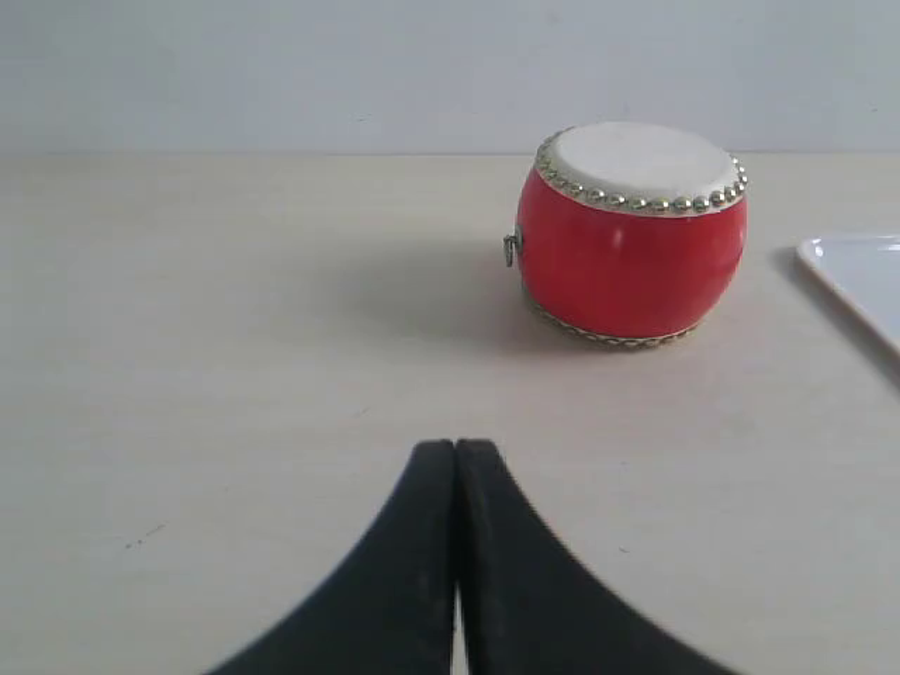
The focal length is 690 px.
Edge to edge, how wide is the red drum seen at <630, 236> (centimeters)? Something like 13.4 centimeters.
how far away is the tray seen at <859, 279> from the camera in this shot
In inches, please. Roughly 19.6 inches.
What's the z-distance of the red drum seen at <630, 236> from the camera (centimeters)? Depth: 37.6 centimeters.
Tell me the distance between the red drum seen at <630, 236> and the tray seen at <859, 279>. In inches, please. That's roughly 9.1 inches.
